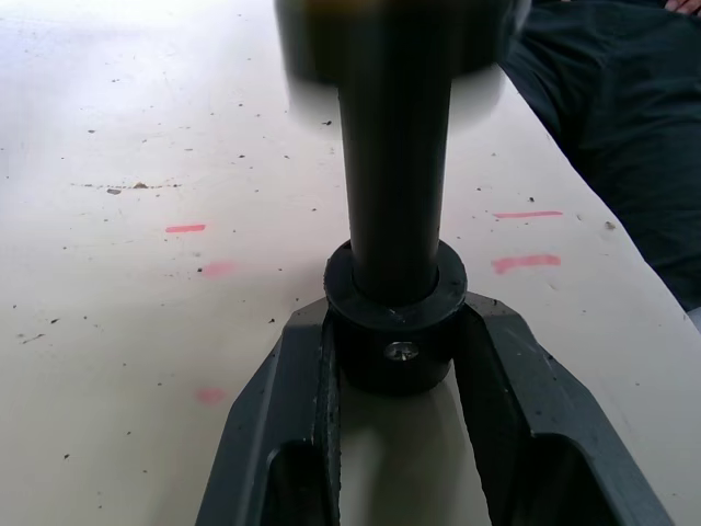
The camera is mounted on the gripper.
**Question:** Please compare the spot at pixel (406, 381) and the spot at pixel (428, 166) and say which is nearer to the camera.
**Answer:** spot at pixel (428, 166)

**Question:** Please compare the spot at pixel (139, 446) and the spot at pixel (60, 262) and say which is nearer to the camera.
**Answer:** spot at pixel (139, 446)

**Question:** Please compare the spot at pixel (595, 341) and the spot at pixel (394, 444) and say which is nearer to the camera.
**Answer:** spot at pixel (394, 444)

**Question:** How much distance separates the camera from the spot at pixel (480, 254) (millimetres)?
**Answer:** 127

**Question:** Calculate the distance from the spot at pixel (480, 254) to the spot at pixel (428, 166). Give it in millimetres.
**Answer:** 70

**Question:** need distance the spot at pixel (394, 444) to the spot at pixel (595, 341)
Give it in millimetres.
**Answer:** 60

